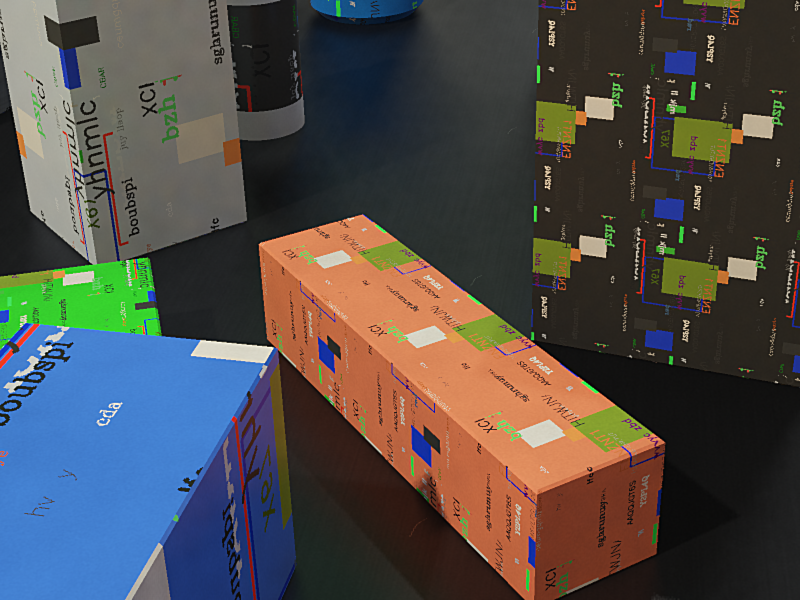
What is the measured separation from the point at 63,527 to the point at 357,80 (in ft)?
1.570

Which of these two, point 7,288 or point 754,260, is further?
point 7,288

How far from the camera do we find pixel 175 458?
0.312 metres

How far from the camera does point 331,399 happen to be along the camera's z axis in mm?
461

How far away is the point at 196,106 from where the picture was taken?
0.551 metres

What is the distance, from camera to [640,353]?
18.90 inches

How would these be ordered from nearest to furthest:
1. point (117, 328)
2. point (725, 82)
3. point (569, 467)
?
point (569, 467), point (725, 82), point (117, 328)

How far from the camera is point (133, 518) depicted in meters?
0.293

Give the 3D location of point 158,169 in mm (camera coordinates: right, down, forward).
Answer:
(-98, -53, 552)

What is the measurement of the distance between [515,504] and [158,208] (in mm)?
252

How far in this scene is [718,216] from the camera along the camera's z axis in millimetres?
444

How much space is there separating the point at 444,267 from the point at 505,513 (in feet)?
0.624

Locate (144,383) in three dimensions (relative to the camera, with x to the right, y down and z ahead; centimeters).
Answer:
(-6.4, 2.1, 34.0)

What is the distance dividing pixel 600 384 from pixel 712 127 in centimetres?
9.7

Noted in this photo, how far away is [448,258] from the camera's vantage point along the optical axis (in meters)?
0.554

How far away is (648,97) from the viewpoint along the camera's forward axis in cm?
43.4

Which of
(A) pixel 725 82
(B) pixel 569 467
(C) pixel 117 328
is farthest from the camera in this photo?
(C) pixel 117 328

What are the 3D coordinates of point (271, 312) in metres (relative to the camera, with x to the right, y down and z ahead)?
(-0.046, 0.005, 0.489)

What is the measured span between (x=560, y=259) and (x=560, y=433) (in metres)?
0.113

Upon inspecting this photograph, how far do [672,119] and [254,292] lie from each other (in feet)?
0.602

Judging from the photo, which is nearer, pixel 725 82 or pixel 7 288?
pixel 725 82

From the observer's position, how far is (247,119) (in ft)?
2.173
